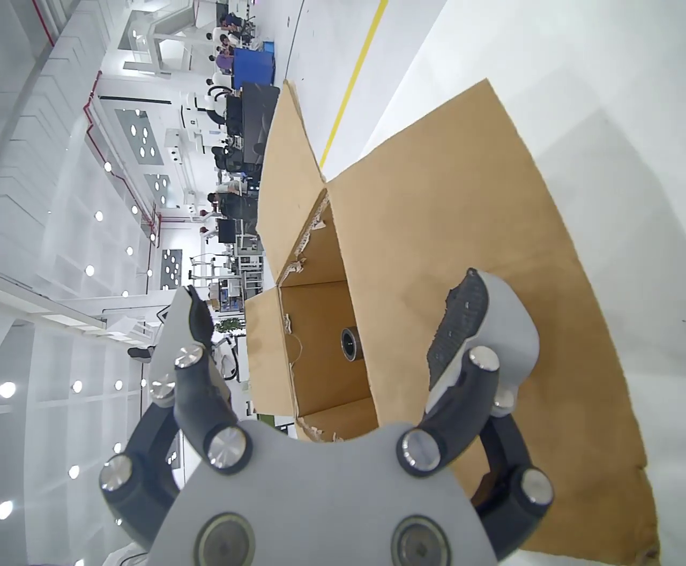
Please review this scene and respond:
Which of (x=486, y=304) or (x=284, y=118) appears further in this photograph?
(x=284, y=118)

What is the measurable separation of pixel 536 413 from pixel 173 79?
7.623m

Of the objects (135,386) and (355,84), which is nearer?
(355,84)

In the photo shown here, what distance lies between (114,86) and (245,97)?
468.0cm

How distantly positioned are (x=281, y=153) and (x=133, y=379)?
8427 mm

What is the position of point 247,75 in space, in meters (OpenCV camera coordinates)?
(-1.218, -2.823, 3.543)

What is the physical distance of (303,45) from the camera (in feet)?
8.420

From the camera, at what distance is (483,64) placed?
0.229m

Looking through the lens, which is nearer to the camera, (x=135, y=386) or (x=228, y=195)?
(x=228, y=195)

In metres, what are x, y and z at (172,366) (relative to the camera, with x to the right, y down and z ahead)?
(-0.052, 0.031, 0.082)

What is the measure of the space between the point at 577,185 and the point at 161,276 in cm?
813.8

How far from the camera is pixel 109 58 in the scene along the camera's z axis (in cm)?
482.4

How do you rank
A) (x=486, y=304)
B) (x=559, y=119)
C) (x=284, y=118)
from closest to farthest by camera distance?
1. (x=486, y=304)
2. (x=559, y=119)
3. (x=284, y=118)

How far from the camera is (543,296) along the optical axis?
0.102 meters

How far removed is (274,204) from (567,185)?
0.308 metres

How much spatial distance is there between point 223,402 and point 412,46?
163.9 centimetres

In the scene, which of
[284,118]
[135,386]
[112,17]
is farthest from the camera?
[135,386]

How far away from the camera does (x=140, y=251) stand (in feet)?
22.048

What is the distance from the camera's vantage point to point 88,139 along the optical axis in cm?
498.1

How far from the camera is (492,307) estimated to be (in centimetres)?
8.0

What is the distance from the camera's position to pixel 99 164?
5360 mm

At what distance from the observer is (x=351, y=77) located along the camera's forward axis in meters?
1.750

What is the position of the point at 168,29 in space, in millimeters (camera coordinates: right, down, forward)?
(-3176, -4729, 4563)
